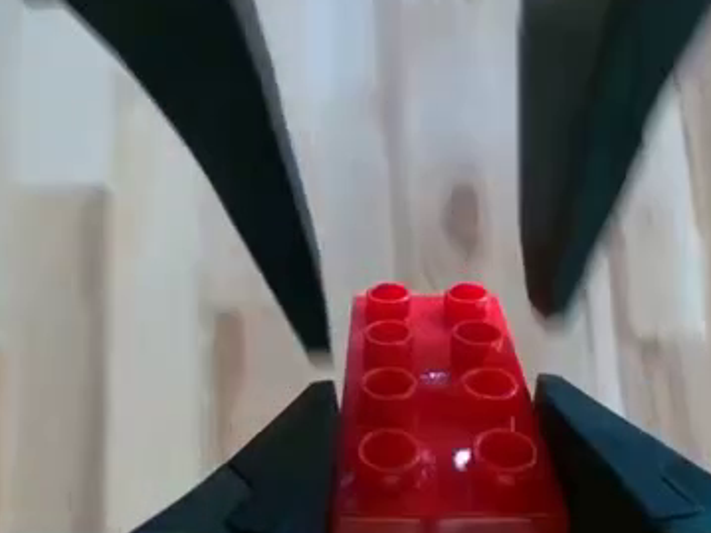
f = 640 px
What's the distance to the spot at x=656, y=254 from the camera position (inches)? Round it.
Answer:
~11 inches
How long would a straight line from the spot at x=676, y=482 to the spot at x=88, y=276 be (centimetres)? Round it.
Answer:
~25 centimetres
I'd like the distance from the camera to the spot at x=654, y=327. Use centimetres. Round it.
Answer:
~28 centimetres
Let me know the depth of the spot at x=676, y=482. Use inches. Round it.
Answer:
~3 inches
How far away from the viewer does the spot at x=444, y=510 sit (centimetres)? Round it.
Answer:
~8 centimetres
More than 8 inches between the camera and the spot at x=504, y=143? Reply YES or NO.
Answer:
YES
